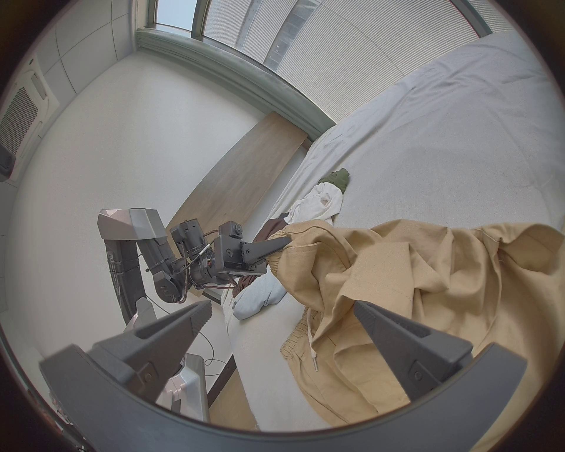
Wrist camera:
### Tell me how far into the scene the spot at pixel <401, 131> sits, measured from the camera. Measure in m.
Approx. 0.305 m.

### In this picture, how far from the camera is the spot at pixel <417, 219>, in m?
Approx. 0.182 m.

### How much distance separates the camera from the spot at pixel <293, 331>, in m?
Approx. 0.240 m.

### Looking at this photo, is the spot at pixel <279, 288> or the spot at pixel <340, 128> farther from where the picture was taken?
The spot at pixel <340, 128>.

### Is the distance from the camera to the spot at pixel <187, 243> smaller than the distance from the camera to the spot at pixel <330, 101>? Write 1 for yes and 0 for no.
1

